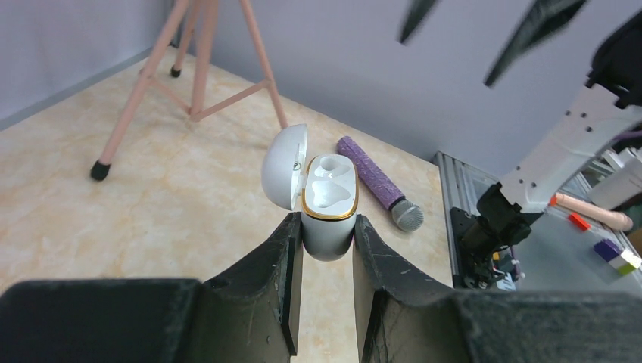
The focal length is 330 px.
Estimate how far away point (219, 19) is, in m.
0.746
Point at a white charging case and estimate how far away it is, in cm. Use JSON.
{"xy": [326, 187], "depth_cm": 12.7}
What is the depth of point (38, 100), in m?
0.520
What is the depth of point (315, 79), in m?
0.797
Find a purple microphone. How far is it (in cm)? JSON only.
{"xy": [406, 212], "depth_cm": 57.2}
